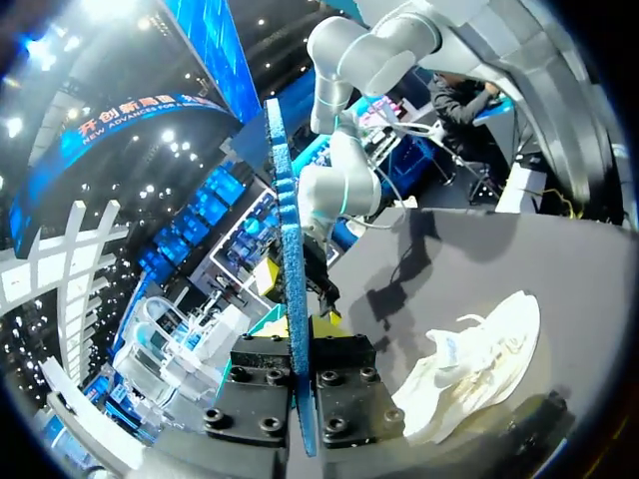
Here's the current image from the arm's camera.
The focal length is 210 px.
nearer the camera? pixel (451, 318) or the insole at (292, 250)
Answer:
The insole at (292, 250)
Can you tell me which is farther away, pixel (202, 140) or pixel (378, 268)?
Answer:
Pixel (202, 140)
Taking pixel (153, 187) as the reference, how far behind it is pixel (200, 231) in depth?
Answer:
Approximately 1.30 m
dist pixel (378, 268) to pixel (451, 318)?
Answer:
Approximately 0.37 m
Estimate depth: pixel (206, 116).
Answer:
Approximately 4.03 m
Please tell me the depth of pixel (267, 88) as seen from the camera.
Answer:
Approximately 4.45 m
